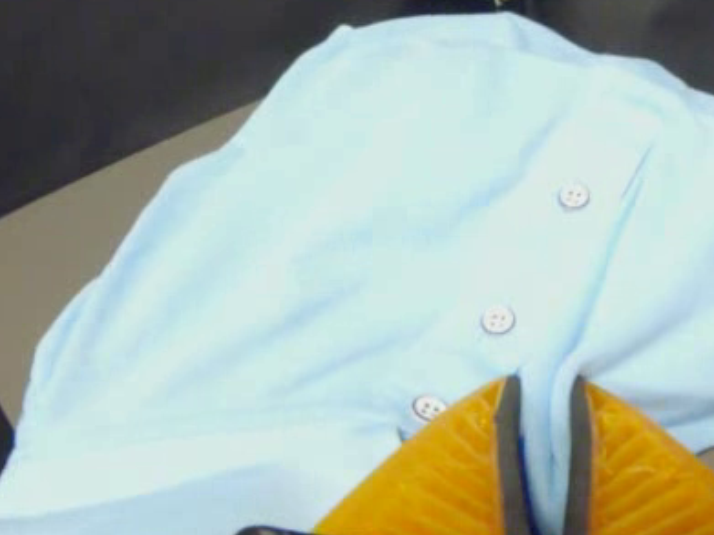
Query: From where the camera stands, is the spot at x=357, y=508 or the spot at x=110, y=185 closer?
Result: the spot at x=357, y=508
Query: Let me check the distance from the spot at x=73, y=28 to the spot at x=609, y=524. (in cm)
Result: 36.9 centimetres
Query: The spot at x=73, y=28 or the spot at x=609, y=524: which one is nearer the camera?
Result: the spot at x=609, y=524
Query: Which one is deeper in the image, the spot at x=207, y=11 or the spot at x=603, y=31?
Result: the spot at x=603, y=31
